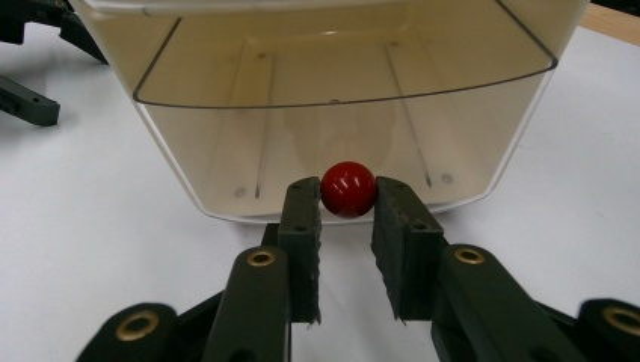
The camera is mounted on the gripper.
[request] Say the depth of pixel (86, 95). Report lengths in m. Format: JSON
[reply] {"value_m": 0.255}
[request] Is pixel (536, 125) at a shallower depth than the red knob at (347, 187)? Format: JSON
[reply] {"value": false}
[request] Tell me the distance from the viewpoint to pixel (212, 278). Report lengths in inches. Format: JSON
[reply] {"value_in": 5.8}
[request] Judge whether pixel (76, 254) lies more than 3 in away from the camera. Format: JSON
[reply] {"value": true}
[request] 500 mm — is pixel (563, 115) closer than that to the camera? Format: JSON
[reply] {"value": true}
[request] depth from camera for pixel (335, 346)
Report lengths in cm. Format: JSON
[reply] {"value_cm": 12.4}
